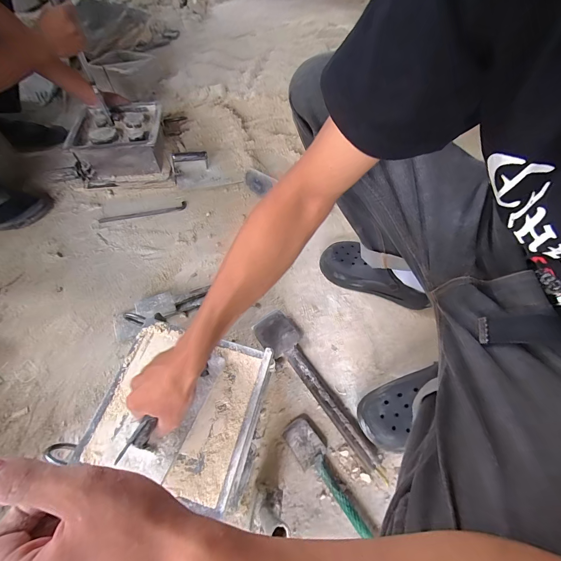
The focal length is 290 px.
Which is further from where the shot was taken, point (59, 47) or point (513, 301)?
point (59, 47)

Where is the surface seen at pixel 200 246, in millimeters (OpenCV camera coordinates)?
(-208, -90, 766)

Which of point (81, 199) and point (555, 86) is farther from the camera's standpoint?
point (81, 199)

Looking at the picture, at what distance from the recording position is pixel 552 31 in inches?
5.78

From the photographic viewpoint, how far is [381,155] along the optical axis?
0.823 feet

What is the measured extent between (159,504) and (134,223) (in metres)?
0.762

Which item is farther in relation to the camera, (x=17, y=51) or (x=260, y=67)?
(x=260, y=67)

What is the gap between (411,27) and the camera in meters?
0.185

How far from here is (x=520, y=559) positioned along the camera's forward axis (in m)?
0.167

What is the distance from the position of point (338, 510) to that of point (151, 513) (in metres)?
0.454

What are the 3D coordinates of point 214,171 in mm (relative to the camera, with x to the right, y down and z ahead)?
(-200, -332, 896)

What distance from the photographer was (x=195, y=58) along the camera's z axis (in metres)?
1.209

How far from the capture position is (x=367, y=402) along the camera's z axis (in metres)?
0.517

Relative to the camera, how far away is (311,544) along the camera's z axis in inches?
6.90

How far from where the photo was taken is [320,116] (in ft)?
1.397

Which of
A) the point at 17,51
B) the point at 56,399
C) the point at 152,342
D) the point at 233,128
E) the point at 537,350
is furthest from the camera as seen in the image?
the point at 233,128

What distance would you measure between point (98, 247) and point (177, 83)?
31.27 inches

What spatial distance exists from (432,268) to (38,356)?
74.6cm

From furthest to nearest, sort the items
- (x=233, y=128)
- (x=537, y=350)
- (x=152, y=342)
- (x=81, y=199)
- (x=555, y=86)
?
(x=233, y=128) > (x=81, y=199) > (x=152, y=342) > (x=537, y=350) > (x=555, y=86)

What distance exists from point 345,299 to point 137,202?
0.639 metres

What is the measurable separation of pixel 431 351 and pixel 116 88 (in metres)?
1.320

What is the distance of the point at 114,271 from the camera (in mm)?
717

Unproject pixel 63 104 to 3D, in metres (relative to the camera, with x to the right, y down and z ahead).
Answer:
(-0.843, -0.683, 1.145)
